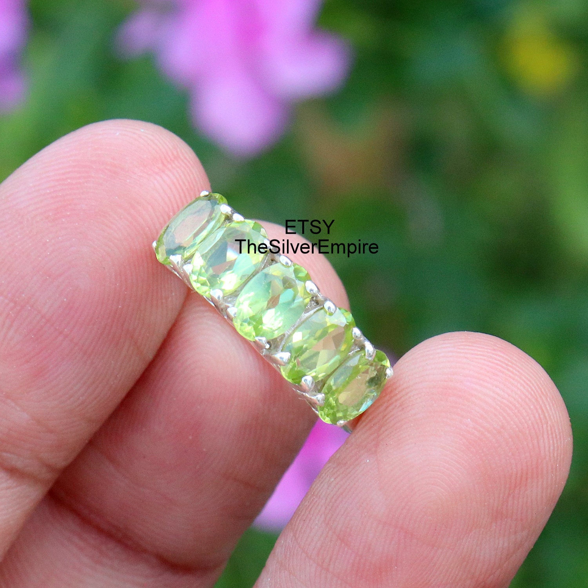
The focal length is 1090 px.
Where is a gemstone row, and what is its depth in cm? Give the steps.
Pixel: (275, 308)
Edges: (178, 213), (372, 401)
Size in the image = sqrt((372 - 178)**2 + (401 - 213)**2) = 270 px
True size ~ 2.0 cm
Depth = focal length * true size / size in the image = 1090 * 2.0 / 270 = 8.1 cm
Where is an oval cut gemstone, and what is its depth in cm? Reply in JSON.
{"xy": [271, 302], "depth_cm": 8.0}
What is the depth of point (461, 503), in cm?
7.7
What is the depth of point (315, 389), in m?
0.080
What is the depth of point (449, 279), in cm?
11.0
